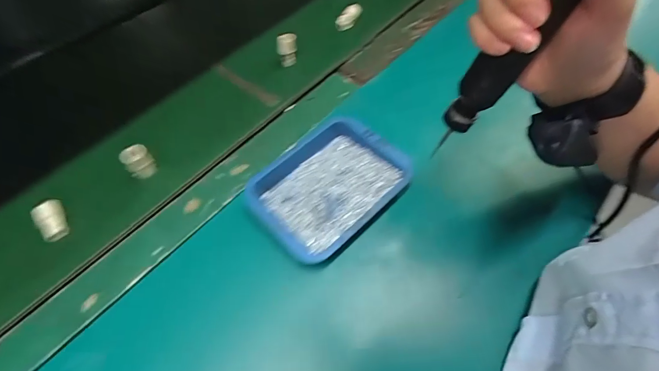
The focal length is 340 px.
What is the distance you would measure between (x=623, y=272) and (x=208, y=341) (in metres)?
0.355

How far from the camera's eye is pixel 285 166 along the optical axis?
0.391 m

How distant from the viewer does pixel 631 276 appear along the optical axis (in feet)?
0.662

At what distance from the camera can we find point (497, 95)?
25.7cm

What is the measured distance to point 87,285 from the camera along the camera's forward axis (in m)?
0.332

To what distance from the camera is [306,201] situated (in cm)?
37.6

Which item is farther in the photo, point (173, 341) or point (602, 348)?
point (173, 341)

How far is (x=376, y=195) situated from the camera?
1.218 ft

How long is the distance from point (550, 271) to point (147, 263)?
1.233ft

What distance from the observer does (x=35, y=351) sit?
305 mm

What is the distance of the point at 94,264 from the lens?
34.1 cm

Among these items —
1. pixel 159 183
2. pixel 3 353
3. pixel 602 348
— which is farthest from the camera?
pixel 159 183

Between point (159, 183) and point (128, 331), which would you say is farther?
point (159, 183)

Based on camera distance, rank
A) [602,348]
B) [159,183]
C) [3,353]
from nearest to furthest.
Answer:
[602,348]
[3,353]
[159,183]

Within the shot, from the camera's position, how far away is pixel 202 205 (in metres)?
0.380

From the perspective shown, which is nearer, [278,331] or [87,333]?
[87,333]

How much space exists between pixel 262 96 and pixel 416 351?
0.385 metres

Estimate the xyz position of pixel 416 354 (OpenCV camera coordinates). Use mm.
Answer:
(106, 206, 418)

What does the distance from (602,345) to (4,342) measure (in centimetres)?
46.0

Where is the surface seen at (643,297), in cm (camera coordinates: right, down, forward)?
(17.1, 6.1, 18.7)

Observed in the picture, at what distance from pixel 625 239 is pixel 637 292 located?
49 millimetres

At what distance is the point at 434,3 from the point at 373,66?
18.1 cm

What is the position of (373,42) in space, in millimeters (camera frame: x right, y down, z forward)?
(65, -215, 516)
